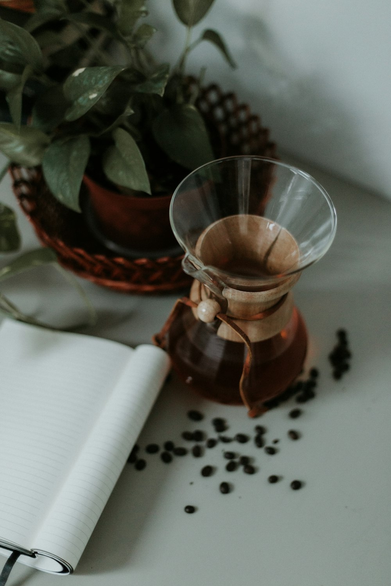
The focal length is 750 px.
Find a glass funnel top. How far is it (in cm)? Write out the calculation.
Pixel: (251, 221)
Edges: (171, 221), (335, 220)
Size in the image = √((335 - 171)² + (221 - 220)²) = 164 px
True size ≈ 13.2 cm
Depth = focal length × true size / size in the image = 750 × 13.2 / 164 = 60.4 cm
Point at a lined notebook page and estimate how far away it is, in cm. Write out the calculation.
Pixel: (104, 455)
Edges: (54, 554), (158, 348)
Size in the image = √((158 - 54)² + (554 - 348)²) = 231 px
True size ≈ 18.6 cm
Depth = focal length × true size / size in the image = 750 × 18.6 / 231 = 60.4 cm
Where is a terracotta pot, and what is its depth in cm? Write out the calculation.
Pixel: (130, 221)
Edges: (86, 200), (177, 245)
Size in the image = √((177 - 86)² + (245 - 200)²) = 102 px
True size ≈ 9.4 cm
Depth = focal length × true size / size in the image = 750 × 9.4 / 102 = 69.1 cm
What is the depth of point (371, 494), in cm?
62.0
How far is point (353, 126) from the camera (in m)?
0.759
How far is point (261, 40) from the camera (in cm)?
75.2
